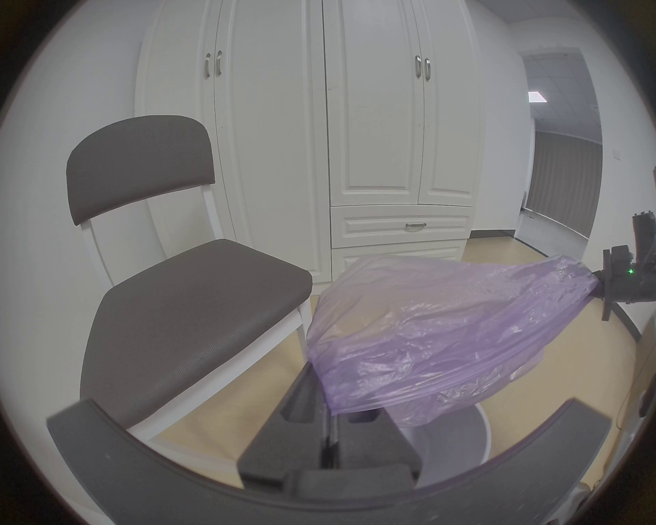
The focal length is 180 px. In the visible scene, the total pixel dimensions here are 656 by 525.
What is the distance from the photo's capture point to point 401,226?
0.756 m

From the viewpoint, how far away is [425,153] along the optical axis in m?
0.611

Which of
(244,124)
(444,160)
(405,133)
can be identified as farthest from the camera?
(444,160)

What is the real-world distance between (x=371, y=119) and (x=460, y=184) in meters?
0.529

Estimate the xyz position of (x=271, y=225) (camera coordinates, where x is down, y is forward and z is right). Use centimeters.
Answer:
(-15.2, 68.6, -22.4)

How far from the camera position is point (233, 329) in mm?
181

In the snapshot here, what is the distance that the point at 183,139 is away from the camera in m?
0.303

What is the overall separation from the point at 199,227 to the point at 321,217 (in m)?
0.521

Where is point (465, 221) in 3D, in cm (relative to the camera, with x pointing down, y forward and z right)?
(-22.3, 78.7, 74.0)

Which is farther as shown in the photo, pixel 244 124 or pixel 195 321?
pixel 244 124

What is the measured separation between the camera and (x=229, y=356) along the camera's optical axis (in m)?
0.171

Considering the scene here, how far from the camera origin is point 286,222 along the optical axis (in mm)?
689

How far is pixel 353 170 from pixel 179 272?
2.080 ft

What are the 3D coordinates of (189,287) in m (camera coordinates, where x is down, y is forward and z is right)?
(0.041, 0.246, -0.227)

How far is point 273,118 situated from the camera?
0.492 metres

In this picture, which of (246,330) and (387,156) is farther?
(387,156)

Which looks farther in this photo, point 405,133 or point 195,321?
point 405,133

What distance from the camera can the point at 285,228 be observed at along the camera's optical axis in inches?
27.66

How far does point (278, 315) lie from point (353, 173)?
1.966ft

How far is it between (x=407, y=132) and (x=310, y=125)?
378 mm

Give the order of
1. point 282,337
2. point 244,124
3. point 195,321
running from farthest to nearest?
1. point 244,124
2. point 282,337
3. point 195,321

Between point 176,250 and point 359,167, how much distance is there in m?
0.880

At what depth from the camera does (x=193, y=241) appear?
66.3 centimetres
